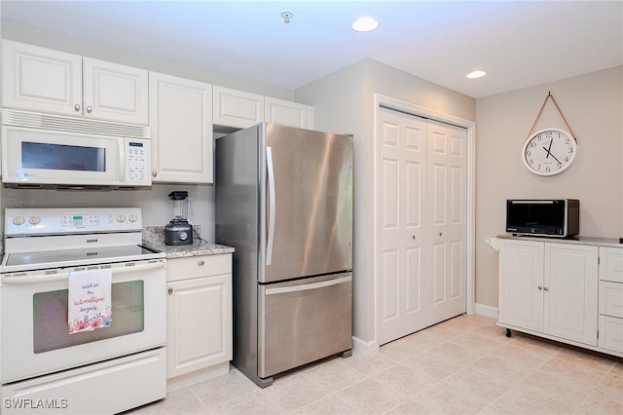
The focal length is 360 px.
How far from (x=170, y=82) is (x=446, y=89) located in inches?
98.7

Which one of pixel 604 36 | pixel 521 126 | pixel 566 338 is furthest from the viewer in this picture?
pixel 521 126

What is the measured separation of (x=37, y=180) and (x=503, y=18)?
2897mm

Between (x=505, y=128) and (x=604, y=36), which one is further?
(x=505, y=128)

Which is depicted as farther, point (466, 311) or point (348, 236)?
point (466, 311)

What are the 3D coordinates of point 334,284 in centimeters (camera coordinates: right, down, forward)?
(17, 58, 266)

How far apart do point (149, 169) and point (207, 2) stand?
3.59 feet

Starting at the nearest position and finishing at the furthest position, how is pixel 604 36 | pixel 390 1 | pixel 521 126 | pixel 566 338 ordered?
pixel 390 1, pixel 604 36, pixel 566 338, pixel 521 126

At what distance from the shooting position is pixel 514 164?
3.53 metres

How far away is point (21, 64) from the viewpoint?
77.8 inches

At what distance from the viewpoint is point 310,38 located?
7.98ft

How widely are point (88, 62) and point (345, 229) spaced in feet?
6.58

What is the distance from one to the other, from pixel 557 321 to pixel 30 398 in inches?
140

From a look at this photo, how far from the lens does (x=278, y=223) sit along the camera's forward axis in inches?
92.7

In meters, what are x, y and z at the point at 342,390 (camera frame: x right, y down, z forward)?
(0.20, 1.17, 2.28)

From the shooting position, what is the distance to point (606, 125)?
296cm

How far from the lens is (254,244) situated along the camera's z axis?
93.4 inches

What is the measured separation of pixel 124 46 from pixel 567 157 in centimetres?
374

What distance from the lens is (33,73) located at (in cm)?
201

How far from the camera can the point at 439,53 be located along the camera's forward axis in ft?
8.76

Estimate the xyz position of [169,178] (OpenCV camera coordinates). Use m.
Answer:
(-0.99, -0.20, 2.49)

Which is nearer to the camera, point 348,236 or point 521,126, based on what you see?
point 348,236

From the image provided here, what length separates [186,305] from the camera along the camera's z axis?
228 cm
